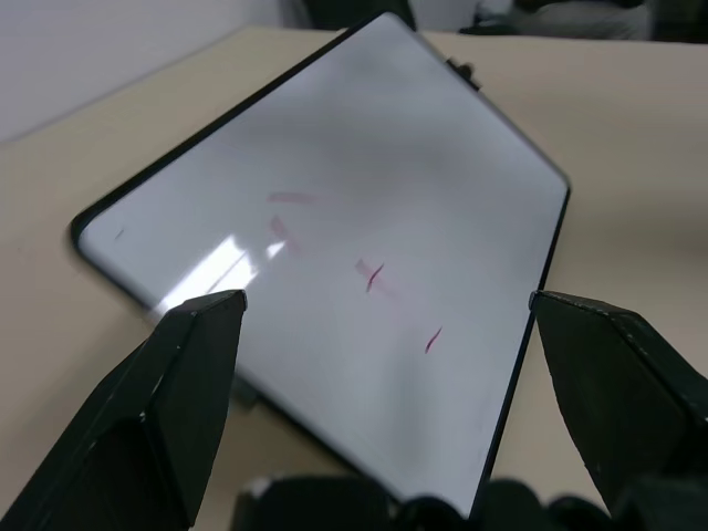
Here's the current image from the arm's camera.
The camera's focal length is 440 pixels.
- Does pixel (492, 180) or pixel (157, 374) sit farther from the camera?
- Pixel (492, 180).
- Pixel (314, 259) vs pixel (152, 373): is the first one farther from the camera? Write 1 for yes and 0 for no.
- 1
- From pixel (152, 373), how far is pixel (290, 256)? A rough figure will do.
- About 13 cm.
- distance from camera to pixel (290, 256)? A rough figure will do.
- About 20 cm.
